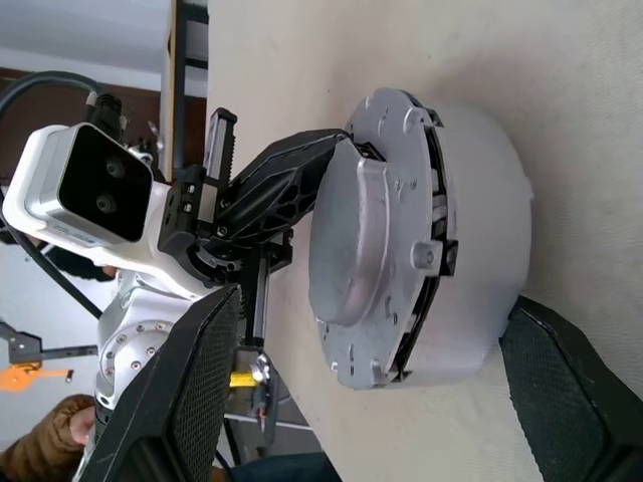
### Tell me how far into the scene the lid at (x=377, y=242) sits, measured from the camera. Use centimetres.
10 centimetres

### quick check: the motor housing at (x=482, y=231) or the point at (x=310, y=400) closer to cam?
The motor housing at (x=482, y=231)

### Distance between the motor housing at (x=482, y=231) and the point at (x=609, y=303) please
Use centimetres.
4 centimetres

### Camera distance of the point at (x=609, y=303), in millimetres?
92 millimetres

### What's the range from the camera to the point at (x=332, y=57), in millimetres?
226 millimetres

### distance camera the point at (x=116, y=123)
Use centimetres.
18 centimetres

